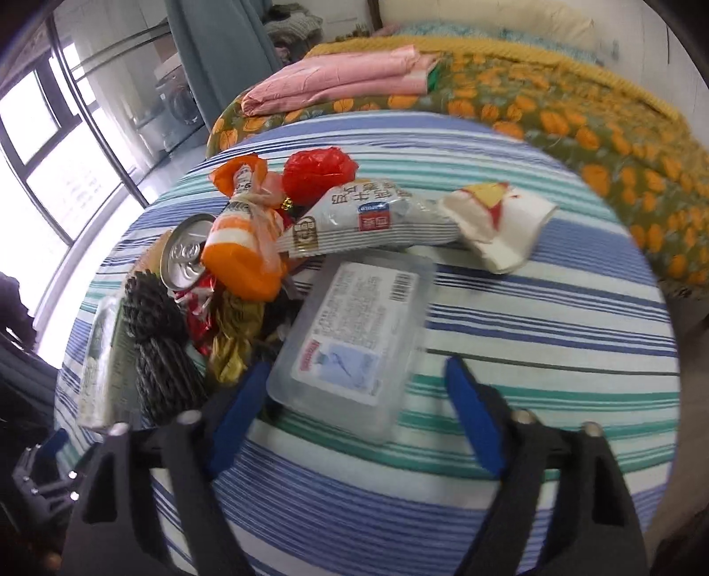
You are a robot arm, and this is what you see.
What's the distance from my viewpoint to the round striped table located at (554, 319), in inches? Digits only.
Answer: 5.2
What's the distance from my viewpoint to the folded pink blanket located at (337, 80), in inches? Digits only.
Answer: 13.7
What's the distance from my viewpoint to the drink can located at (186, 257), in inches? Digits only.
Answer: 5.9
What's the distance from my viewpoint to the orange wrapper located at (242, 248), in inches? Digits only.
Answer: 4.3
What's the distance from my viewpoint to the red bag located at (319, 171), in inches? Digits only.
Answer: 6.0
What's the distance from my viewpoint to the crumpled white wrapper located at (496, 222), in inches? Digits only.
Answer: 6.4
